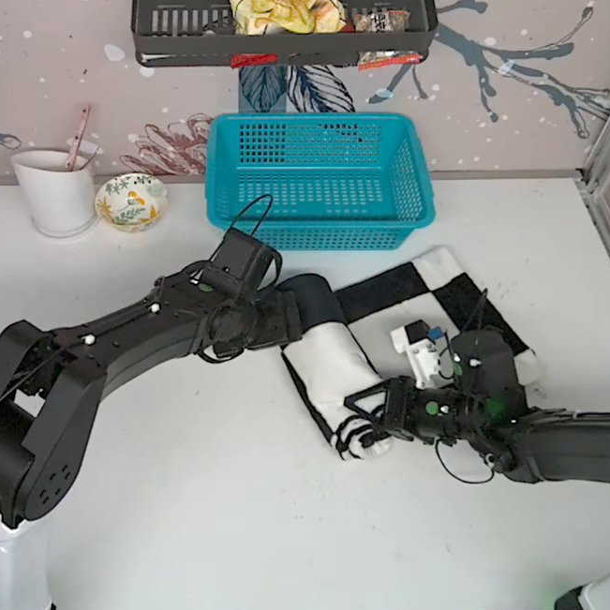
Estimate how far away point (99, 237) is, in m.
1.159
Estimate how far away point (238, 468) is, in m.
0.895
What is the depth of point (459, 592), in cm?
80.6
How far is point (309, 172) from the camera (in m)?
1.249
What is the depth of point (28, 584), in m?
0.610
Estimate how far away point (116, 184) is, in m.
1.174
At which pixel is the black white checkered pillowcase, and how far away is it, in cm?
(343, 349), 93.1 cm
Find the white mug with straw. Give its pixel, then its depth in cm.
(56, 183), 106.2 cm
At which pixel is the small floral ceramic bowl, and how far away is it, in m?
(132, 203), 1.194 m
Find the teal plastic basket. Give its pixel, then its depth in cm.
(305, 182), 123.2 cm
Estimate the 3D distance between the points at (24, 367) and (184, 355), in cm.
19.2
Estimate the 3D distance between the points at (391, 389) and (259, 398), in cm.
19.6
